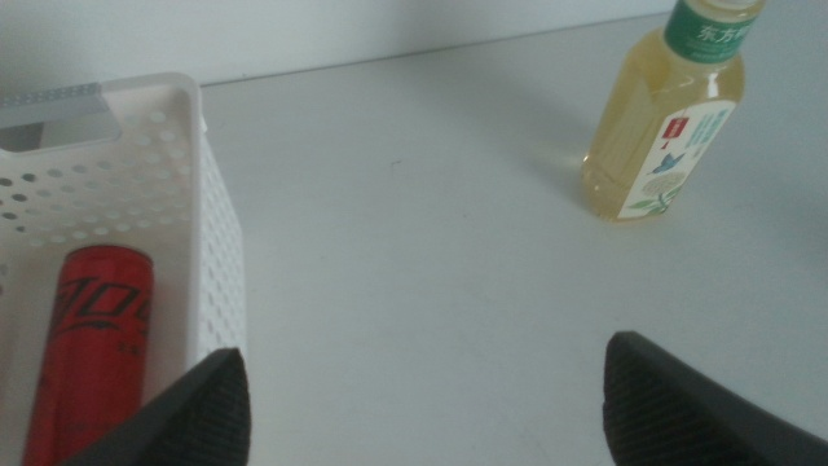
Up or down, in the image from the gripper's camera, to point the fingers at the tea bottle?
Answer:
up
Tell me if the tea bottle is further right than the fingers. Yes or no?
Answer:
yes
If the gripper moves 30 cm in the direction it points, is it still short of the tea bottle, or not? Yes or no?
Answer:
no
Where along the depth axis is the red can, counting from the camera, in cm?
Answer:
roughly 32 cm
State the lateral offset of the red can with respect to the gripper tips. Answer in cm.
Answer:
left 18 cm
